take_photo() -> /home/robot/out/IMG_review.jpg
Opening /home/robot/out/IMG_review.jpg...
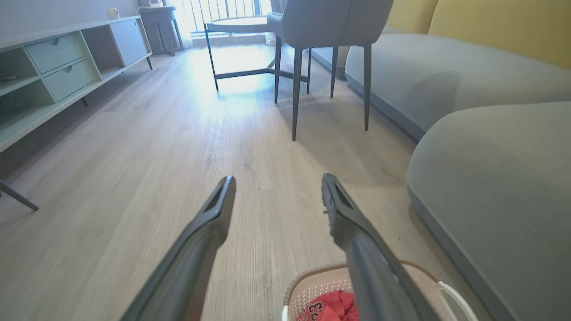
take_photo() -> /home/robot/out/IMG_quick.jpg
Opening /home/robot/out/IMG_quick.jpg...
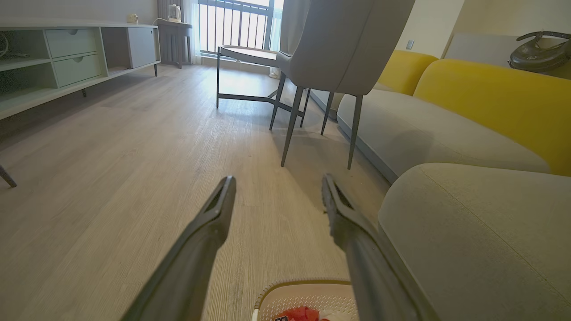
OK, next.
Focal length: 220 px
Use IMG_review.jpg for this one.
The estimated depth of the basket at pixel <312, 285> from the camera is 0.422 m.
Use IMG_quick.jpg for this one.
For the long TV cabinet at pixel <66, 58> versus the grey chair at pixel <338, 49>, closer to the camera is the grey chair.
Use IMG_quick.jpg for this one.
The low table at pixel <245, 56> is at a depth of 1.446 m.
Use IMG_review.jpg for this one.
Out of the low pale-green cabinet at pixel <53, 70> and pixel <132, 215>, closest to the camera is pixel <132, 215>.
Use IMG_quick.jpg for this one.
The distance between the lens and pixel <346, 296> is 0.479 m.
